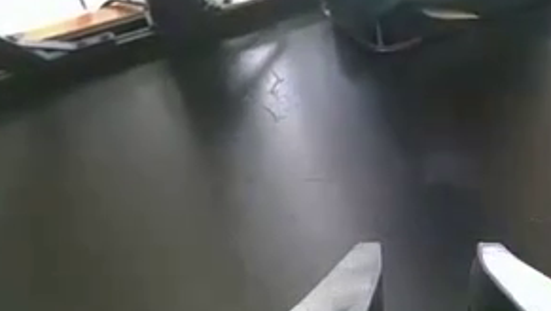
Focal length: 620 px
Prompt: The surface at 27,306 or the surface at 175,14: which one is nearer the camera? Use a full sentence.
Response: Checking the surface at 27,306 against the surface at 175,14, the one with less depth is the surface at 27,306.

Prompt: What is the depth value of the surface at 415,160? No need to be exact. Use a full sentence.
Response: The range from the camera to the surface at 415,160 is 37 centimeters.

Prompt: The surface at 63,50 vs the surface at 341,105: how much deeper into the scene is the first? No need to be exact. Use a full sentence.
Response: The surface at 63,50 sits deeper in the scene than the surface at 341,105, by 14 centimeters.

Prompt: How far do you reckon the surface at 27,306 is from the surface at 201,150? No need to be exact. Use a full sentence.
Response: The surface at 27,306 and the surface at 201,150 sit about 15 centimeters from each other.

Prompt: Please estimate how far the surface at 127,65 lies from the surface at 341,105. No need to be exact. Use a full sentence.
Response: The distance separating the surface at 127,65 and the surface at 341,105 is roughly 23 centimeters.

